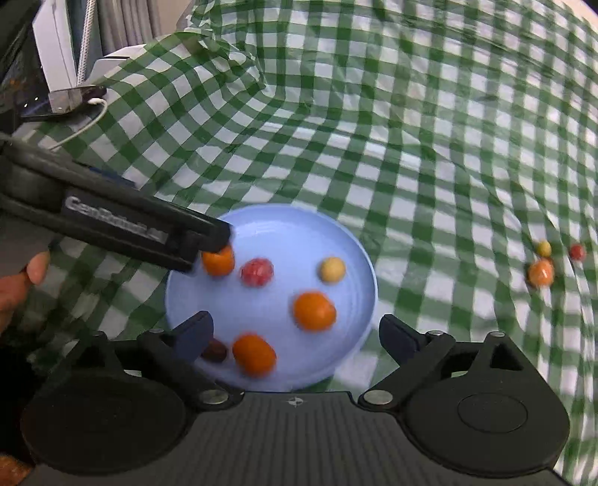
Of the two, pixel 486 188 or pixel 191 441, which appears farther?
pixel 486 188

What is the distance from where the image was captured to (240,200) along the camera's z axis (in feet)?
1.162

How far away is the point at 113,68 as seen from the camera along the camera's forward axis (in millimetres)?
301

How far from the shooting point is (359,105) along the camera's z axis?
46.7 centimetres

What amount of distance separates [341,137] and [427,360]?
17.59 inches

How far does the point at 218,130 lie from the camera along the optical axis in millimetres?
435

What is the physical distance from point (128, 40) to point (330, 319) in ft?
3.282

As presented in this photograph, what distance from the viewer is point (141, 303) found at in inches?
9.99

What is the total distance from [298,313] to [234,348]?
66 mm

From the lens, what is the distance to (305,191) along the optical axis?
1.224 ft

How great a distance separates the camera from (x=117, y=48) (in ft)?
1.831

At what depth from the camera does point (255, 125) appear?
1.539ft

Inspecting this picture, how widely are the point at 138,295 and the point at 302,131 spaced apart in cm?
37.3

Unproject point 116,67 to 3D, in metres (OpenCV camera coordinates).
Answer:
(-0.292, -0.296, 0.303)

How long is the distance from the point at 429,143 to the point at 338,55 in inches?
9.59

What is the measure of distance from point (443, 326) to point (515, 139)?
42.4cm

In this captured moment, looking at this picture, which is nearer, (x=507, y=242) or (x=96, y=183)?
(x=96, y=183)

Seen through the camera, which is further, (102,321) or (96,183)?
(102,321)

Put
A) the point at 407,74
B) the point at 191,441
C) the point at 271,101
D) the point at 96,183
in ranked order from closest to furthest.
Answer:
the point at 191,441, the point at 96,183, the point at 407,74, the point at 271,101

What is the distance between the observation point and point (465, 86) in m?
0.392

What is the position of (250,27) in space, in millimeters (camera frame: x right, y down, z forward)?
(-97, -473, 445)

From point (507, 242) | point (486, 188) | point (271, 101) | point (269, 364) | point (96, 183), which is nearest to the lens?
point (96, 183)

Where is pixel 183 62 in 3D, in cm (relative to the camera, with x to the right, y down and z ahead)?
(-19.4, -32.2, 36.7)
